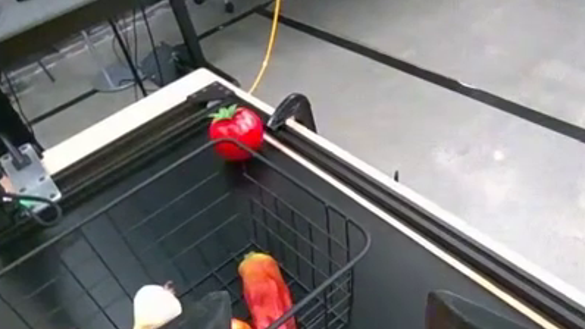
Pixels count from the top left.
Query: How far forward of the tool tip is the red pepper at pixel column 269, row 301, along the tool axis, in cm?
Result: around 30cm
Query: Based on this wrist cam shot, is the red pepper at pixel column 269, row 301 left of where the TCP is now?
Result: yes
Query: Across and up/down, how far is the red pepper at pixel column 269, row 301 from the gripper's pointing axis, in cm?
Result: 3cm to the left and 16cm down
